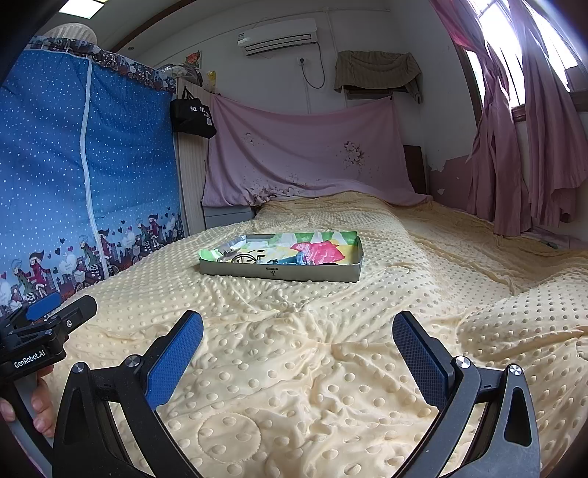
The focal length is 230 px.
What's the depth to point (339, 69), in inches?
Estimated at 60.8 in.
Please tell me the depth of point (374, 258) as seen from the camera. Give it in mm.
I'd estimate 519 mm.
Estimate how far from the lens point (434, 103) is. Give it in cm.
127.9 cm.
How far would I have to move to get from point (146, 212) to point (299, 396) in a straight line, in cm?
~125.5 cm
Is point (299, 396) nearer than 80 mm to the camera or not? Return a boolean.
false
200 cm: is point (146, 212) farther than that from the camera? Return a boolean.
false
